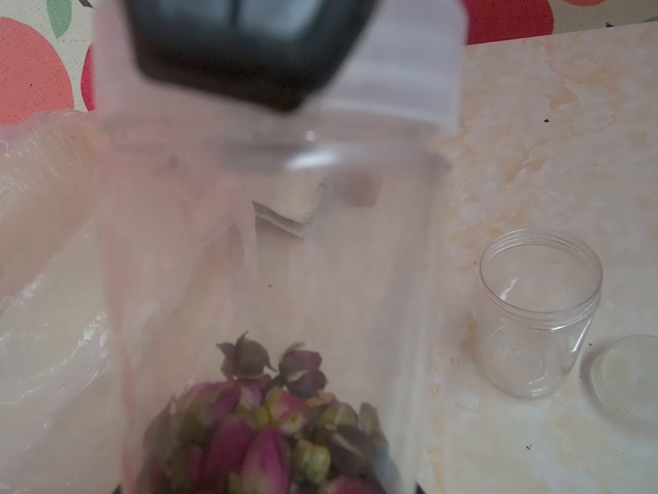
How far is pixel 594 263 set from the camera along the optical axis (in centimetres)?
24.0

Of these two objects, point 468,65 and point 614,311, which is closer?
point 614,311

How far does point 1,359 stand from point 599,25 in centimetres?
79.0

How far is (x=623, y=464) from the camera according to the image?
27.8cm

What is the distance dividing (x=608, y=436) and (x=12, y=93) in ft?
2.18

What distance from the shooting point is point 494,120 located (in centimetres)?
51.1

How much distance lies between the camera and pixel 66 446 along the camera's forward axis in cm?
13.3

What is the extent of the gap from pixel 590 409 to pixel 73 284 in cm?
35.1

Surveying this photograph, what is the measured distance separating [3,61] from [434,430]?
596mm

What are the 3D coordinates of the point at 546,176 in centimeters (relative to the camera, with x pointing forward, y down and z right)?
(43.7, -7.0, 22.5)

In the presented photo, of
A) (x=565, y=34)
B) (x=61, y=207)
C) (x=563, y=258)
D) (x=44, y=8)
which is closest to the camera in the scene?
(x=563, y=258)

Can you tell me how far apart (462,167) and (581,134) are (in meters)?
0.12

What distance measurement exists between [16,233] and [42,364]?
21.0 centimetres

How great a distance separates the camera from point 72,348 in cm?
13.8

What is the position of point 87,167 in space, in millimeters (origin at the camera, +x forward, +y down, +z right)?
(287, -65, -210)

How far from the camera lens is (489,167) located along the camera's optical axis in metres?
0.47

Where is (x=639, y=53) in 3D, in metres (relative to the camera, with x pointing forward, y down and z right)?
(0.509, -0.215, 0.360)

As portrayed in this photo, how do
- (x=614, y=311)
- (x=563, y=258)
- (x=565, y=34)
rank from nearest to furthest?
(x=563, y=258)
(x=614, y=311)
(x=565, y=34)

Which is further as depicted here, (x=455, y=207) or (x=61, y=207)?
(x=455, y=207)

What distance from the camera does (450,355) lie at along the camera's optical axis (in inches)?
13.67

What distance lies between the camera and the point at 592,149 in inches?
17.43

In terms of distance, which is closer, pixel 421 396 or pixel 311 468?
pixel 311 468

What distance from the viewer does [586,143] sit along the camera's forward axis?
17.67 inches
